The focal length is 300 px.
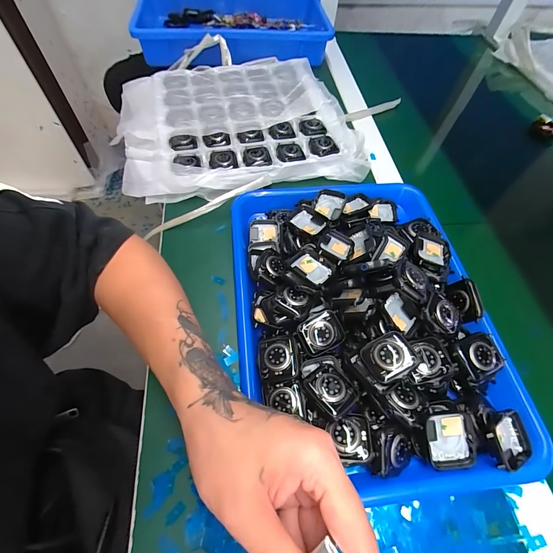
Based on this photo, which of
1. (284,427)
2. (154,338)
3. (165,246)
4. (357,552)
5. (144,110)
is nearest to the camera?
(357,552)

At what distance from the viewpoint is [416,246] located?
33.2 cm

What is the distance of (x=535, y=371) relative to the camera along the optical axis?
1652 millimetres

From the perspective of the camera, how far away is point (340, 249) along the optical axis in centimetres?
33.5

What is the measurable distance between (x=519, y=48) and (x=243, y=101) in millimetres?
601

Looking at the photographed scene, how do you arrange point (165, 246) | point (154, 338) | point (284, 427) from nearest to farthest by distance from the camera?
point (284, 427), point (154, 338), point (165, 246)

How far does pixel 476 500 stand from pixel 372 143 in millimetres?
550

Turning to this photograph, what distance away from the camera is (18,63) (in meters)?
0.969

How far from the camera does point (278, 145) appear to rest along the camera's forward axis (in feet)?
1.460

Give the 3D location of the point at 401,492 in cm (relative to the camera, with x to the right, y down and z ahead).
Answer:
(9.5, 16.4, 22.9)

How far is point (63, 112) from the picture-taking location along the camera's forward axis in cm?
111.7

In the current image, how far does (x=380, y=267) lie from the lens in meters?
0.286

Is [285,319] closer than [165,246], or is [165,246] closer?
[285,319]

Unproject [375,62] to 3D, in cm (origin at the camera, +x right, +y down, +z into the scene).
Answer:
(25.0, -53.8, 76.1)

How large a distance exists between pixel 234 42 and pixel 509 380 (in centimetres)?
68.2

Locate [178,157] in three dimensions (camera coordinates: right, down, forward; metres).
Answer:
(-0.137, -0.166, 0.422)

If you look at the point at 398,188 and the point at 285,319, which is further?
the point at 398,188

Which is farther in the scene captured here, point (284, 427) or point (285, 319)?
point (285, 319)

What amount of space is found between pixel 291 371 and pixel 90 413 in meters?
0.295

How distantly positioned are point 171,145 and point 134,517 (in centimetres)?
42.8

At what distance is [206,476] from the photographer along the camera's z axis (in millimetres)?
159

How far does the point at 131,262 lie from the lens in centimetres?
28.3

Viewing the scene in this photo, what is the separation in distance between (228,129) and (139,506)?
0.462 m
